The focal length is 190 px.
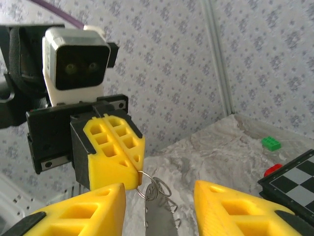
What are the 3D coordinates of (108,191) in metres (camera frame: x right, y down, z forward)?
(-0.020, 0.031, 0.081)

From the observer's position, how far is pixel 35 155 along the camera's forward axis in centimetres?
16.1

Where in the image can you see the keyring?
(157, 218)

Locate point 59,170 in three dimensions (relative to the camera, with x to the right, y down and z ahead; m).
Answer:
(-0.379, 0.200, 0.732)

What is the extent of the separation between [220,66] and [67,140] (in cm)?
79.2

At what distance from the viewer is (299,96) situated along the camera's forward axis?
1.907 feet

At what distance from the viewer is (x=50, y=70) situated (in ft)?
0.50

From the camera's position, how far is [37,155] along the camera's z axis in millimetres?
162

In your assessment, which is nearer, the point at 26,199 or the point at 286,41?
the point at 26,199

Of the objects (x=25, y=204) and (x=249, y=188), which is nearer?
(x=25, y=204)

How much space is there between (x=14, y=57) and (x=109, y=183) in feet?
0.56

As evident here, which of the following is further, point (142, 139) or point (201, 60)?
point (201, 60)

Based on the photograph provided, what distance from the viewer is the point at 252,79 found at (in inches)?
28.82

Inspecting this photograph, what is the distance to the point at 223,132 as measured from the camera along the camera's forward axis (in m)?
0.77

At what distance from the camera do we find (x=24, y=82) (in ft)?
0.69

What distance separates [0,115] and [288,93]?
72.5cm

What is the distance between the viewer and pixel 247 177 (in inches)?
20.79

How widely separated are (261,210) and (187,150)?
684mm
